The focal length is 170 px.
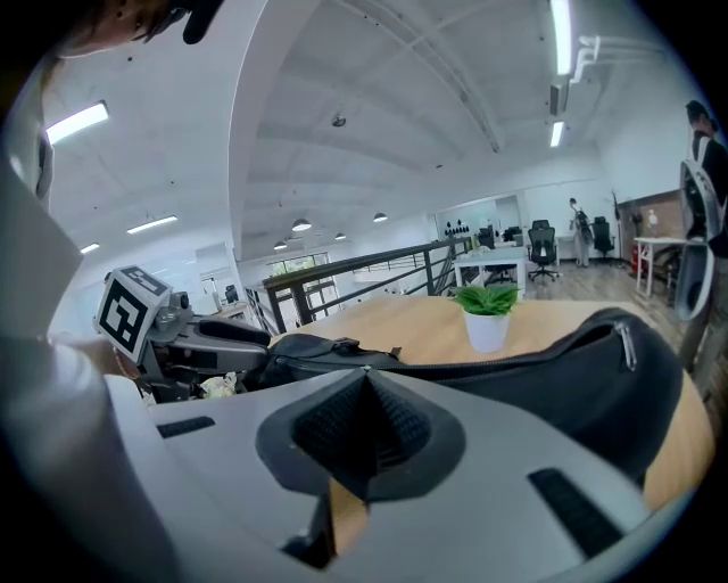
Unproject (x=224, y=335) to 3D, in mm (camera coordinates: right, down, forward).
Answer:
(-178, 60, 179)

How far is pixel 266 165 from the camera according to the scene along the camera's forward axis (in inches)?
123.69

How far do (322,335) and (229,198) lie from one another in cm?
227.5

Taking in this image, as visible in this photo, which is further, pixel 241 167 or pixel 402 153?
pixel 402 153

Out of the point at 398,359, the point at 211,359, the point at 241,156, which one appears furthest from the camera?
the point at 241,156

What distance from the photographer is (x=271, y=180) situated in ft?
12.183

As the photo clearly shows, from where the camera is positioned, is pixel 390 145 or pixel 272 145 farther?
pixel 390 145

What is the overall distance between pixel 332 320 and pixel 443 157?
593.6 centimetres

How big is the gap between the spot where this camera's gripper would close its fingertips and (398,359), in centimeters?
32.3

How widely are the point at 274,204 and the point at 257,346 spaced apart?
5.817 m

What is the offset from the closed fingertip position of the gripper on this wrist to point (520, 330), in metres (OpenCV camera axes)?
(0.409, 0.058, 0.242)

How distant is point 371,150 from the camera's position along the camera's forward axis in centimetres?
365.5

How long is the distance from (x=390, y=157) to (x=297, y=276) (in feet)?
15.996

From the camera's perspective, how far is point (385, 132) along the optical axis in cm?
301.3

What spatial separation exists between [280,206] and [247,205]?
1.005m

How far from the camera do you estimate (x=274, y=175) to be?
3617 mm

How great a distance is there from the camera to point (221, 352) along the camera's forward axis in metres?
0.134

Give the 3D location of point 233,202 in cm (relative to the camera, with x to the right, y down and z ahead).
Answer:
(-173.9, -113.6, 181.0)

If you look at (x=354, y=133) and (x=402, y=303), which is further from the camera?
(x=354, y=133)

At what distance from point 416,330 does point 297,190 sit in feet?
17.790

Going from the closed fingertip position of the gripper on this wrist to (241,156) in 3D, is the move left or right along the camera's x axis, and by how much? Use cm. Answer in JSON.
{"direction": "left", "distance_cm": 106.7}

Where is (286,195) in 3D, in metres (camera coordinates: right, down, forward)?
(-2.349, -2.753, 4.490)

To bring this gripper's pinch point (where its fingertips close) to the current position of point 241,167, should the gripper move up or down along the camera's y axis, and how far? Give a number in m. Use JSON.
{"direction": "up", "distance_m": 1.203}

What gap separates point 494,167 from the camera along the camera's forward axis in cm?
374.9

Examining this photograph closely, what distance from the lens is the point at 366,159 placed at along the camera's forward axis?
403.0cm

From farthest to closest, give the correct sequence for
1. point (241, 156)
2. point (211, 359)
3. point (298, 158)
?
point (298, 158), point (241, 156), point (211, 359)

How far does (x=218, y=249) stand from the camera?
4.379 m
